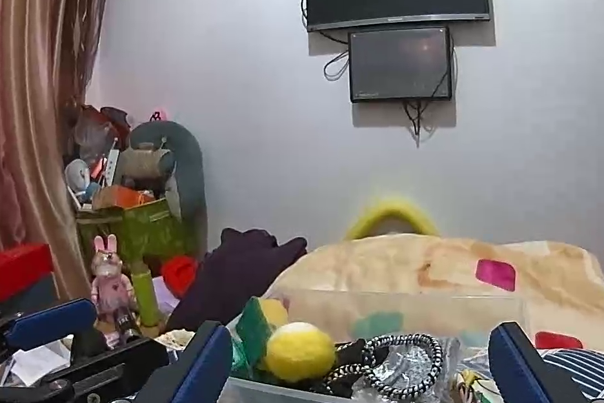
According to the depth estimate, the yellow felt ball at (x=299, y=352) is 25.8 cm from the camera.
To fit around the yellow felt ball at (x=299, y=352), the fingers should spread 4.8 cm.
